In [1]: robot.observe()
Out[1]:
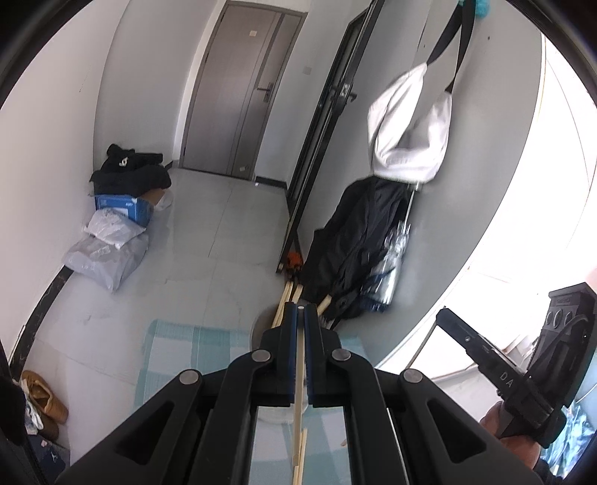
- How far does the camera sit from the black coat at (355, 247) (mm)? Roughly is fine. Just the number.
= 518
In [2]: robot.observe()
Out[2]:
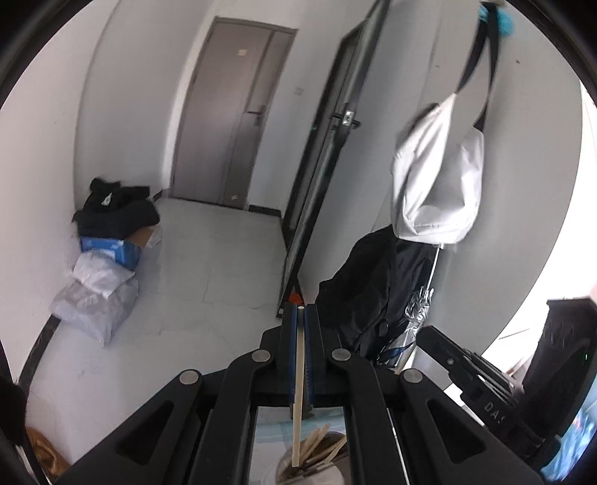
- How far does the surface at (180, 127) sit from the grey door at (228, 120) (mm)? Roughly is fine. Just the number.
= 495
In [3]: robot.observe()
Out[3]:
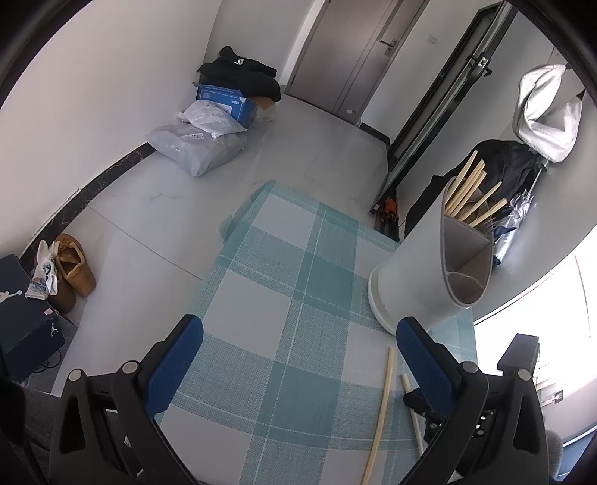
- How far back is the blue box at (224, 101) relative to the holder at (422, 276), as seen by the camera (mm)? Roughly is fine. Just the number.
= 750
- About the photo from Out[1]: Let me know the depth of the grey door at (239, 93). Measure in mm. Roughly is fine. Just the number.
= 1817
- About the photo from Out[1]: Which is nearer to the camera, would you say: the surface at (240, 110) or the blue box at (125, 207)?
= blue box at (125, 207)
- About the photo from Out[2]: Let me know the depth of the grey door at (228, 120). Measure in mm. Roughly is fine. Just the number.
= 1847
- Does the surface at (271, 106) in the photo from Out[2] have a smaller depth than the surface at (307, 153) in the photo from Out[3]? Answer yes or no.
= No.
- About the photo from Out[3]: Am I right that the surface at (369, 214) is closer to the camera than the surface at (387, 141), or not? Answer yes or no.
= Yes.
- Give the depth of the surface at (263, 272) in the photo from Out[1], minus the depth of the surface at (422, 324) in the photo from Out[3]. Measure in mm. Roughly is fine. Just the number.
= 1015
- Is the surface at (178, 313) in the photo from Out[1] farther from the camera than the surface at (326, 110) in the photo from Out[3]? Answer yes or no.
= No.
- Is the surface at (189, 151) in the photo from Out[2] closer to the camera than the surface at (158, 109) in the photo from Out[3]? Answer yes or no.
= No.
